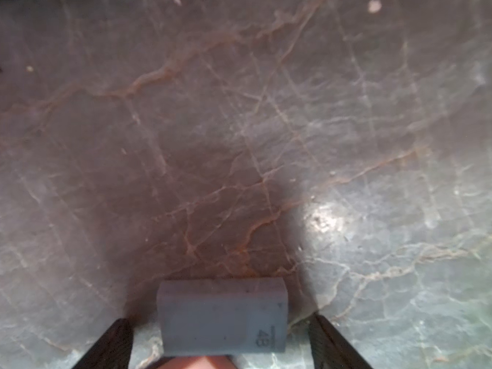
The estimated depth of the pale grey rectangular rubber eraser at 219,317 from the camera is 84mm.
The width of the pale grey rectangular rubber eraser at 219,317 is 25mm.
